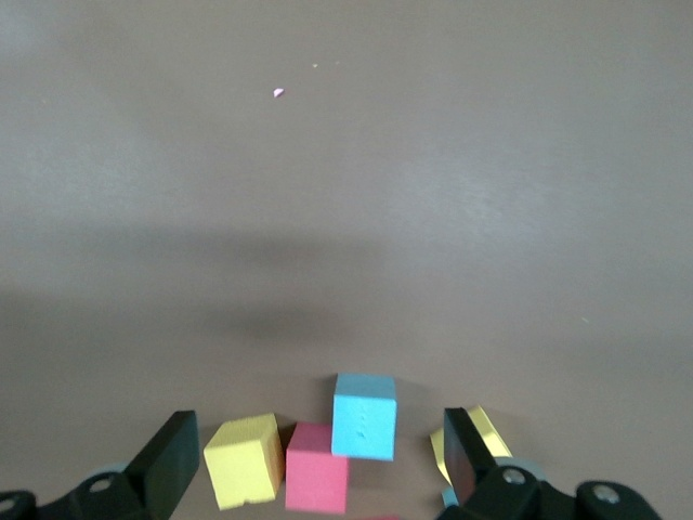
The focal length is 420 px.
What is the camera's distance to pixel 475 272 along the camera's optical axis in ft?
1.42

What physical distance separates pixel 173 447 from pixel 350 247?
0.32 m

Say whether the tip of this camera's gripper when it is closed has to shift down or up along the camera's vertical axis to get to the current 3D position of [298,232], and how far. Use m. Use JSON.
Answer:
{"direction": "up", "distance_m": 0.090}

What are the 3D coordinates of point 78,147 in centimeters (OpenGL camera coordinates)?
(-29.0, 12.2, -44.4)

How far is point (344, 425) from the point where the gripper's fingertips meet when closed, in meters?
0.25

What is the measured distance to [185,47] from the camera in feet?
1.40

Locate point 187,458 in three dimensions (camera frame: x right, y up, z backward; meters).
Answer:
(-0.054, -0.066, -0.140)

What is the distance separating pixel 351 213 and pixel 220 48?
0.707ft

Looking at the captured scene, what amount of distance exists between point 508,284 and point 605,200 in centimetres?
12.6

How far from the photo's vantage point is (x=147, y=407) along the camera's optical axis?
469mm

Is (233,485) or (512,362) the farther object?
(512,362)

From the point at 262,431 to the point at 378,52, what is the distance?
0.40 meters

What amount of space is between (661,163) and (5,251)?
0.70 metres

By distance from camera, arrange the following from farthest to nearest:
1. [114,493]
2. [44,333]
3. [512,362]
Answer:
[44,333]
[512,362]
[114,493]

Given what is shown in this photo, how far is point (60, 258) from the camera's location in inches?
18.02

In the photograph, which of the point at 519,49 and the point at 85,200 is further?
the point at 85,200

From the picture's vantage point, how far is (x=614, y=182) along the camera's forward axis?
16.31 inches

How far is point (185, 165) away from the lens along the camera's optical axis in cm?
43.9

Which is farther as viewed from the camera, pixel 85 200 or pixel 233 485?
pixel 85 200

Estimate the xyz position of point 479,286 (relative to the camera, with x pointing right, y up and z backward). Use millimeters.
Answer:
(134, -26, -433)

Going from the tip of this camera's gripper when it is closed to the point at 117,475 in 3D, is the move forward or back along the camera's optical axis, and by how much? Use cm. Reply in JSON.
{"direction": "back", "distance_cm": 5.7}

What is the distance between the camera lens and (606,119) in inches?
16.09

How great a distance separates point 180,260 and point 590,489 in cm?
42.9

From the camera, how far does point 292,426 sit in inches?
18.16

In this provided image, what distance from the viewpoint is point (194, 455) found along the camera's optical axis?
0.15 meters

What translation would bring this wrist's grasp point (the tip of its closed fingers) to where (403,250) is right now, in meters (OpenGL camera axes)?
(0.067, 0.071, -0.270)

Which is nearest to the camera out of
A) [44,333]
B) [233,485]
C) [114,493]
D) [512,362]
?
[114,493]
